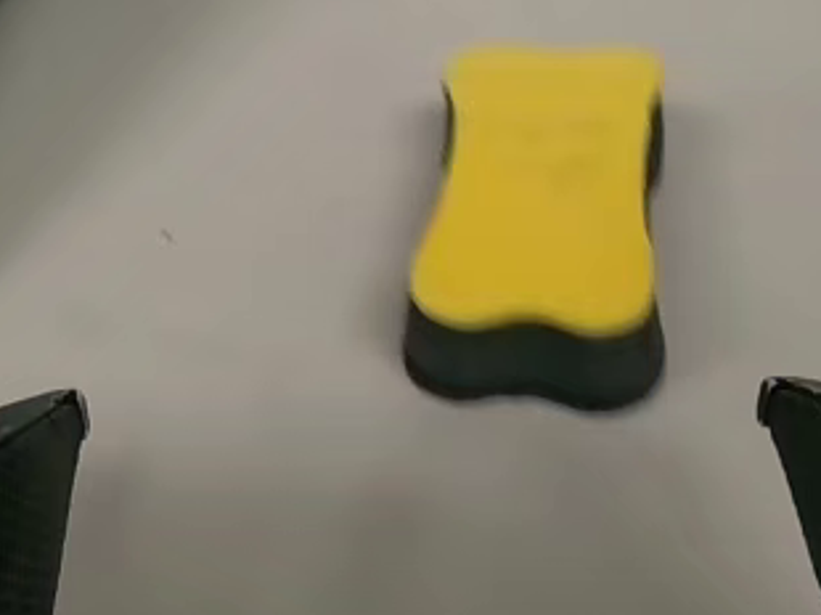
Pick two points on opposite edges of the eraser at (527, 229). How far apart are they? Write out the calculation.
Actual span ≈ 3.1 cm
Edges: (425, 229), (650, 229)
Span in pixels = 650 − 425 = 225 px
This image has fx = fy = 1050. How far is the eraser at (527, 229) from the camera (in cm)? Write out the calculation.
Distance from the camera = focal length × actual span ÷ span in pixels = 1050 × 3.1 ÷ 225 = 14.5 cm
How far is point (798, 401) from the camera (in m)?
0.10
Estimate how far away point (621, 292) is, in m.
0.14
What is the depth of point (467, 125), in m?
0.16
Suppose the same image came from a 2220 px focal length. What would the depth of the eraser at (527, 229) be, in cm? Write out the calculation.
Distance from the camera = focal length × actual span ÷ span in pixels = 2220 × 3.1 ÷ 225 = 30.6 cm
